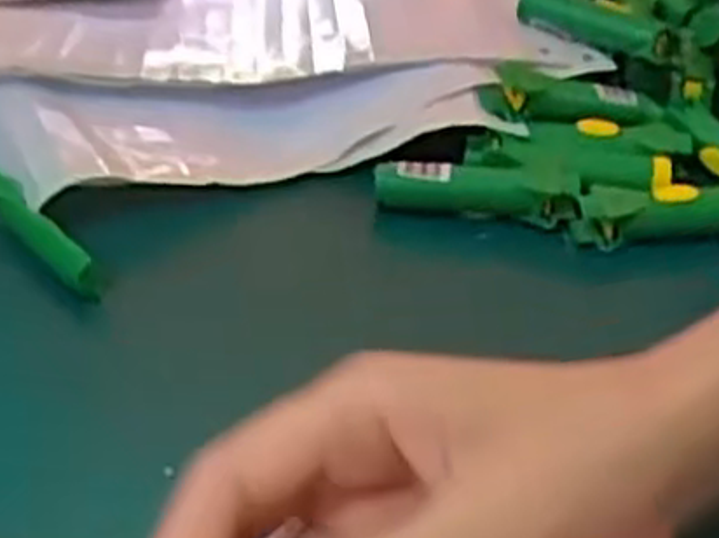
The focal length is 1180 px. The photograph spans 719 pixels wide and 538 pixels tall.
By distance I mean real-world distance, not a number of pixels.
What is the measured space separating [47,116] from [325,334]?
15.0cm

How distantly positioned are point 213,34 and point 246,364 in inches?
7.11

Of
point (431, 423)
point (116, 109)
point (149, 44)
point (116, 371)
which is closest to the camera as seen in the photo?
point (431, 423)

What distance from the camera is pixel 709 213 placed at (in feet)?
1.51

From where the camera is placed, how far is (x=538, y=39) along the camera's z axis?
20.90 inches

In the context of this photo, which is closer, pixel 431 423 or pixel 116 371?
pixel 431 423

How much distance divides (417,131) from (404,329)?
0.08 m

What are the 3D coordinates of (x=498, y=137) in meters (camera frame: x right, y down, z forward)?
(0.056, -0.053, 0.480)

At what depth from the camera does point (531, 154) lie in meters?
0.47

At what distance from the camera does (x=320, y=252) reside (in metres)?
0.48

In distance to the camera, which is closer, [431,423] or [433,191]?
[431,423]

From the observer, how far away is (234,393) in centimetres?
46.5

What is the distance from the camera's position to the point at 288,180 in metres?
0.48

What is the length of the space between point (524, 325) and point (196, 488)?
23.8cm

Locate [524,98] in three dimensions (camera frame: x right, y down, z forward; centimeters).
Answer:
(6.7, -6.9, 48.4)

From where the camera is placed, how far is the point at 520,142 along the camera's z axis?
0.48 meters

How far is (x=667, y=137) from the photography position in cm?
48.8

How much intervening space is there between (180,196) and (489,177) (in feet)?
0.40

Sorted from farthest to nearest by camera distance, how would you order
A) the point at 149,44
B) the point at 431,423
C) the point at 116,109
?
1. the point at 149,44
2. the point at 116,109
3. the point at 431,423

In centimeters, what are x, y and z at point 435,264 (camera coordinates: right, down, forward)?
(3.0, -0.2, 47.2)

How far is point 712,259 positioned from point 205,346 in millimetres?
200

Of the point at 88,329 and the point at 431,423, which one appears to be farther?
the point at 88,329

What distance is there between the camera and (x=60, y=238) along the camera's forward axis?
1.406 feet
